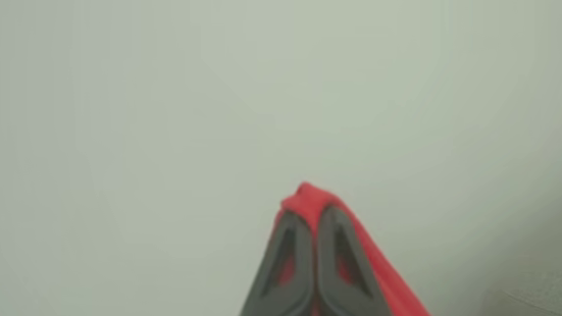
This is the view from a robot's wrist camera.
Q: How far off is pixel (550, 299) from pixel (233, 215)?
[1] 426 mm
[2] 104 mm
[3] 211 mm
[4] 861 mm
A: [1] 426 mm
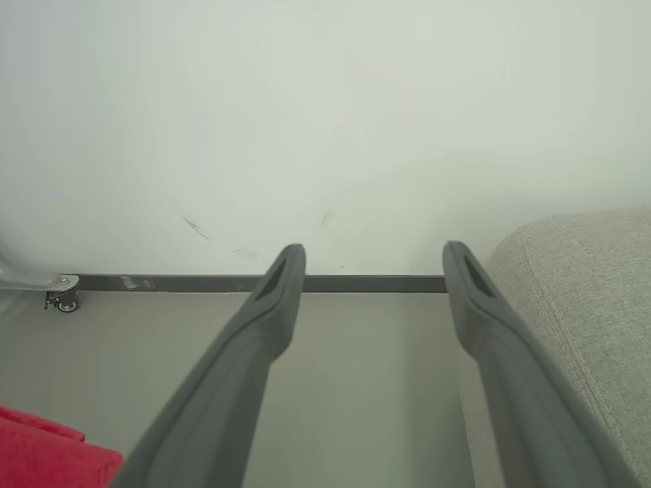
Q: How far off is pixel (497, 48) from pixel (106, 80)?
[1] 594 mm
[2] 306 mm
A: [1] 594 mm
